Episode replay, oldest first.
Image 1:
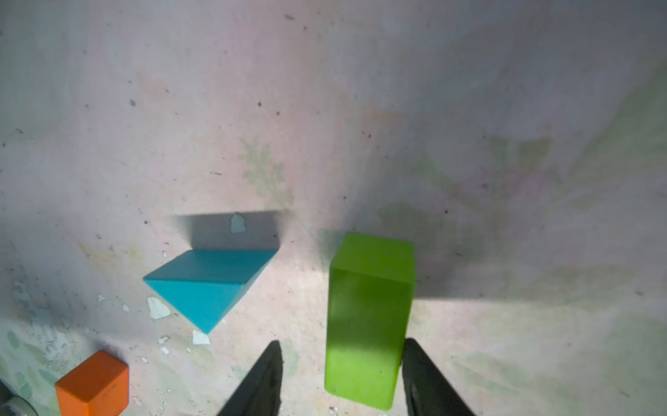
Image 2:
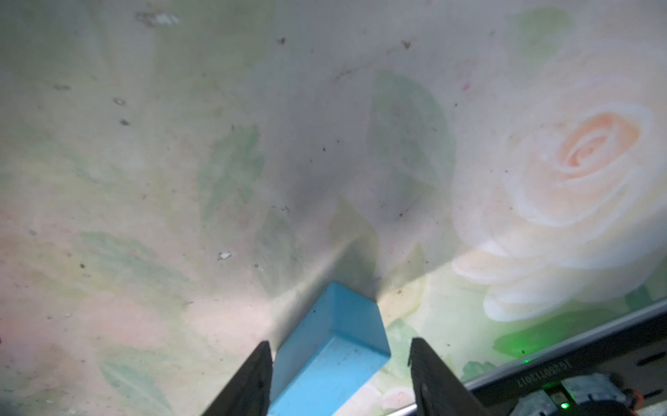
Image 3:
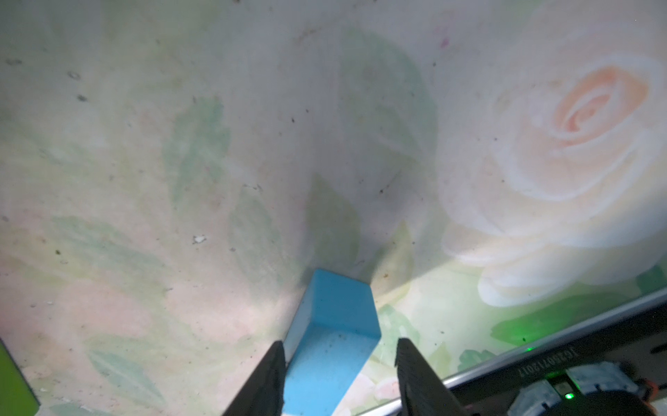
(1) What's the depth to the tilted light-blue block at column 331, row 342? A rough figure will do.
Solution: I'd estimate 0.08 meters.
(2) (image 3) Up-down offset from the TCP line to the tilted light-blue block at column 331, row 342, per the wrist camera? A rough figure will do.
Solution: Moving 0.01 meters up aligns it.
